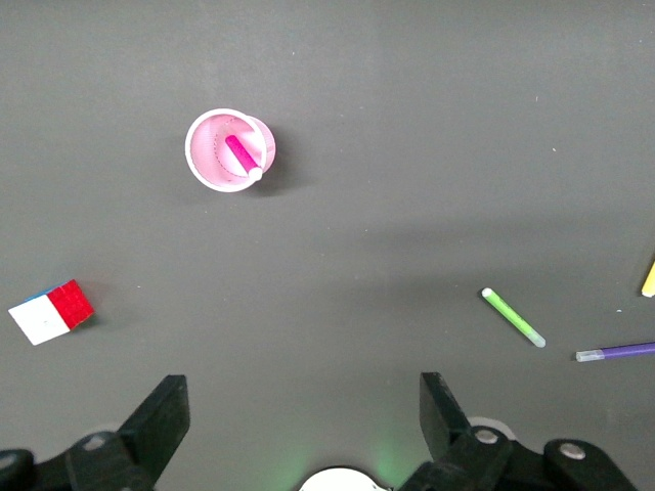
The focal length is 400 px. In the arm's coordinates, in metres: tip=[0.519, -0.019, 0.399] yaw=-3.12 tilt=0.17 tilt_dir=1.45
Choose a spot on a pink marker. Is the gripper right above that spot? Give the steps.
Pink marker: at (243, 155)
Going straight down, the gripper lands at: (329, 220)
Gap right in the picture: about -0.101 m
Gap up in the picture: about 0.091 m
Picture right, in the arm's axes = (cos(yaw), sin(yaw)) = (cos(-3.12), sin(-3.12)) = (-1.000, -0.022)
Picture up, in the arm's axes = (-sin(yaw), cos(yaw)) = (0.022, -1.000)
Move = gap right * picture right + gap up * picture up = -0.101 * (-1.000, -0.022) + 0.091 * (0.022, -1.000) = (0.103, -0.089) m
Target = tip + move = (0.519, -0.019) + (0.103, -0.089) = (0.622, -0.108) m
Distance to move = sqrt(0.103^2 + (-0.089)^2) = 0.136 m
Lined up (within 0.02 m)? 0.136 >= 0.02, so no
